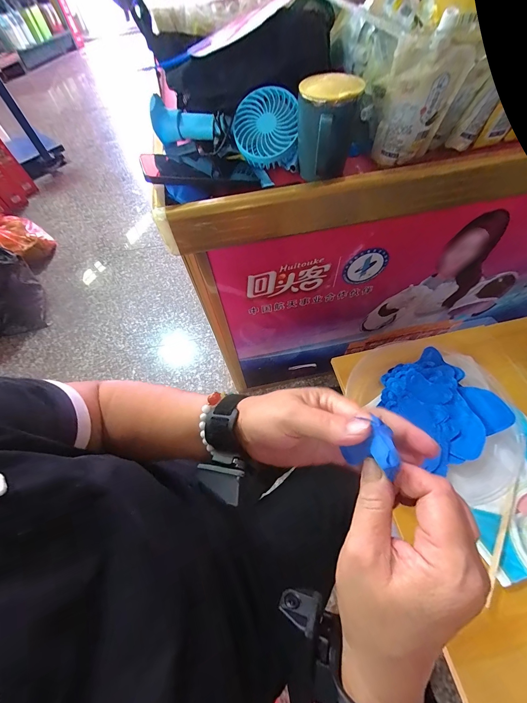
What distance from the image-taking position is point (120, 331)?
1.084m

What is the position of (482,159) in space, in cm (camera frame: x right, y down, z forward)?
(32.2, -28.2, 40.0)

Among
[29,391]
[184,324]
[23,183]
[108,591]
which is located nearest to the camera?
[108,591]

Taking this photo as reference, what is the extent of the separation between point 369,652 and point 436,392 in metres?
0.354

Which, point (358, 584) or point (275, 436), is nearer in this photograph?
point (358, 584)

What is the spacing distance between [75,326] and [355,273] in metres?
1.081

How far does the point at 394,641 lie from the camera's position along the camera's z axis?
14.6cm

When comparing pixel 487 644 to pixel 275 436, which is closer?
pixel 275 436

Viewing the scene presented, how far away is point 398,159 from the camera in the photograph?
0.406 m

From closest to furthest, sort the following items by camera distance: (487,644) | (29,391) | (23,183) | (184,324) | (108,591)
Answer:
(108,591)
(29,391)
(487,644)
(184,324)
(23,183)

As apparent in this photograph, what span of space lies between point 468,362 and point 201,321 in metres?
0.894

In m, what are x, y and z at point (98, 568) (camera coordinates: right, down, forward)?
(-0.104, 0.137, 0.172)

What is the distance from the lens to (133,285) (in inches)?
46.58

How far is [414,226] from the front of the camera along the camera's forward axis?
470 mm

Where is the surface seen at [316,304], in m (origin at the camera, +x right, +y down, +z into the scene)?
(0.120, -0.107, 0.618)

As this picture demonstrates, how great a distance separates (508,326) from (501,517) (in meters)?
0.325

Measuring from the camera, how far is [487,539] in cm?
34.6

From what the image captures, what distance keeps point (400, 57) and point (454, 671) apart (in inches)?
27.24

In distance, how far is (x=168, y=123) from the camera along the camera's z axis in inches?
16.87

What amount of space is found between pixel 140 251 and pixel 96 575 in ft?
4.342

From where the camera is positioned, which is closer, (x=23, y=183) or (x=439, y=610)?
(x=439, y=610)

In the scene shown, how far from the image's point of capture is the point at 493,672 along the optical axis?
29.4 centimetres

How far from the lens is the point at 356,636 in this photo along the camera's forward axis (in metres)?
0.160
